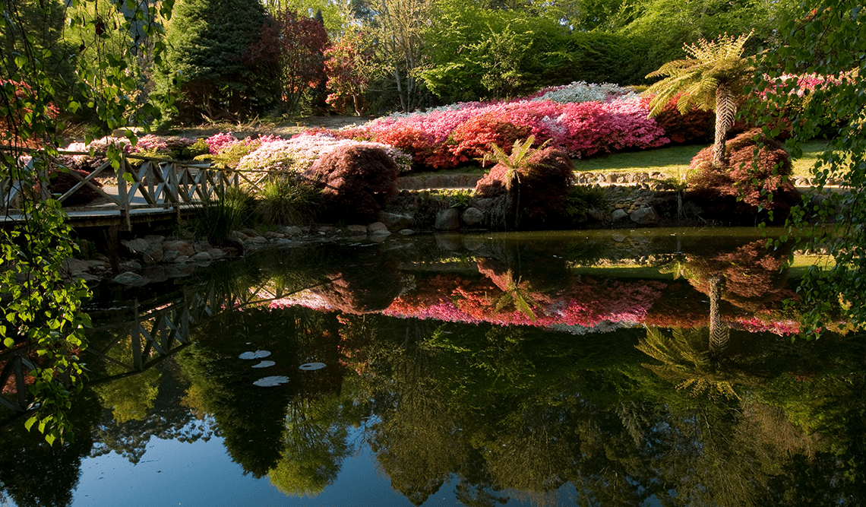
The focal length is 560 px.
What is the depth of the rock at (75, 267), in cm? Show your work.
Endpoints: (62, 262), (89, 270)
Physical span ≈ 33.8 cm
Span in the image = √((89 − 62)² + (270 − 262)²) = 28 px
Distance = focal length × physical span ÷ span in the image = 560 × 33.8 ÷ 28 = 676.0 cm
